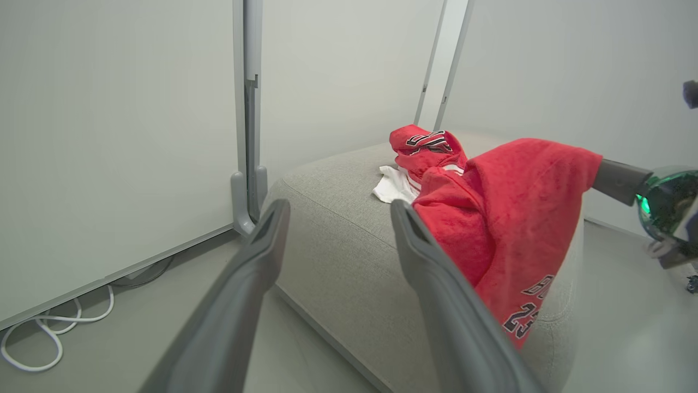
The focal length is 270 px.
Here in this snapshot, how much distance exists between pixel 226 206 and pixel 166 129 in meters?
0.27

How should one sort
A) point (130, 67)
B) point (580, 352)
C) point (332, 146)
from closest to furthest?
1. point (130, 67)
2. point (580, 352)
3. point (332, 146)

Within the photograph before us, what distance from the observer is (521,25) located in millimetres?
1076

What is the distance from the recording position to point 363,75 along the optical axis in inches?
39.73

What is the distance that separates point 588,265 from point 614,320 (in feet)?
0.81

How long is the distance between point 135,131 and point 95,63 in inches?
5.17

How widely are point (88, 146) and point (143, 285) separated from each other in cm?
37.2

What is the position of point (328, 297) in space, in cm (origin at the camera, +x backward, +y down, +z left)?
(-45.2, 18.6, 3.4)

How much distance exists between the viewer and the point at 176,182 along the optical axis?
620 millimetres

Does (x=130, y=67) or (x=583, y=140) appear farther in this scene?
(x=583, y=140)

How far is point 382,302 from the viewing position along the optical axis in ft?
1.23

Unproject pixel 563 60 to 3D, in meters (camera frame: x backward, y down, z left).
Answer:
(-1.021, -0.509, -0.851)

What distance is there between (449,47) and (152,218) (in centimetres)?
138.9

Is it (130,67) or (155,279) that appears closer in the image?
(130,67)

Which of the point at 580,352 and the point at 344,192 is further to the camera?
the point at 580,352

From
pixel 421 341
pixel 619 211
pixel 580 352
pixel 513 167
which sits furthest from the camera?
pixel 619 211

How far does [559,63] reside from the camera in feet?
3.38

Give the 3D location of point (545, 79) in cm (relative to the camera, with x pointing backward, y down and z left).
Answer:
(-107.5, -45.2, -81.5)

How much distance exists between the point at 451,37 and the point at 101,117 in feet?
4.51

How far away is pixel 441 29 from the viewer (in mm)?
1279

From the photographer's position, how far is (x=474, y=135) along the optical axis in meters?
1.02

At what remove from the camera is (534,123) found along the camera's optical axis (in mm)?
1146

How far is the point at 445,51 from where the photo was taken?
130.1 centimetres
